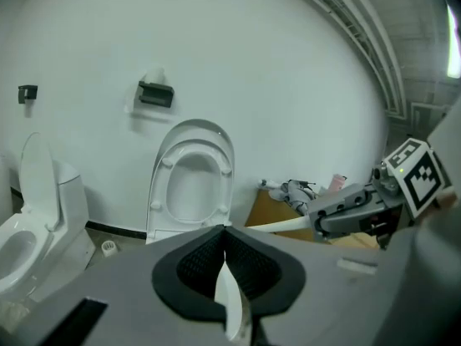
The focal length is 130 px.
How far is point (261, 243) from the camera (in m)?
0.071
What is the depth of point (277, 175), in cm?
92.4
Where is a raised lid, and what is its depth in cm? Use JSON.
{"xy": [193, 181], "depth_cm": 57.7}
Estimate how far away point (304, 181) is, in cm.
100.2
